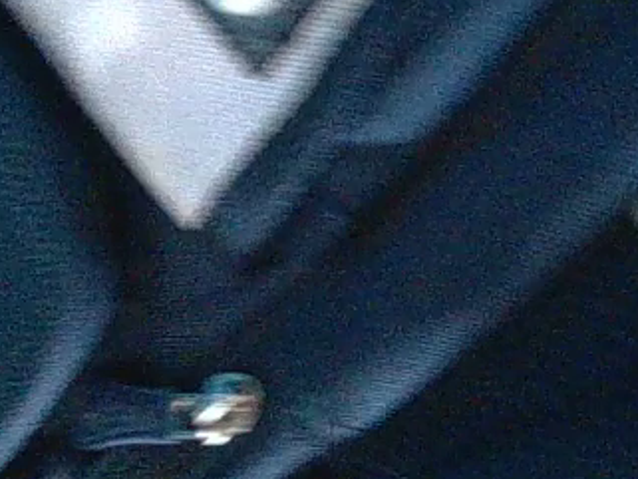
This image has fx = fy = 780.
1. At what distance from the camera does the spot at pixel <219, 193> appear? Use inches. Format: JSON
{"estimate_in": 5.2}
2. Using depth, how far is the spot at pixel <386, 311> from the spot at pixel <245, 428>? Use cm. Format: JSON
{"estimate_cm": 3.6}
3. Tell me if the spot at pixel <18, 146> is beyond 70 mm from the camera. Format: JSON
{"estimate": true}
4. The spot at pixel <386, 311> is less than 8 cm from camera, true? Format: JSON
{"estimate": false}
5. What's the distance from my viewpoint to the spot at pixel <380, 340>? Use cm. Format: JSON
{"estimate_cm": 12.6}
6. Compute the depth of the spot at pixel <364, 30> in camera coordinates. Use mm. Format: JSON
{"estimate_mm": 113}
